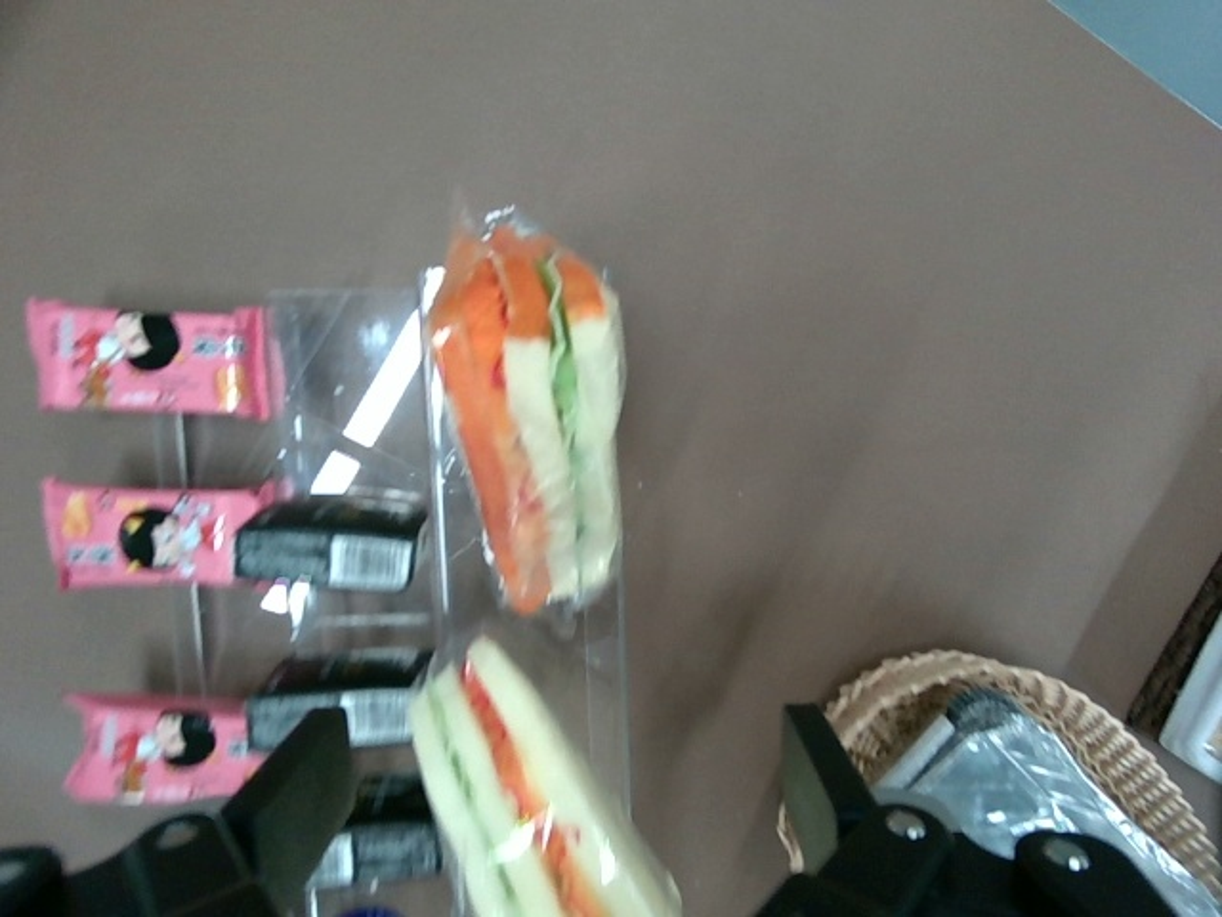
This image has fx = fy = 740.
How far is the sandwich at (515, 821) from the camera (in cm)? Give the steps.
Real size ~ 5.8 cm
Opposite edges: (457, 865), (588, 769)
Size in pixels = sqrt((588 - 457)**2 + (865 - 769)**2) = 162 px
Distance from the camera = focal length * real size / size in pixels = 740 * 5.8 / 162 = 26.5 cm
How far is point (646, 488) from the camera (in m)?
0.465
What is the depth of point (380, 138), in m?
0.431
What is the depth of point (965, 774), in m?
0.418
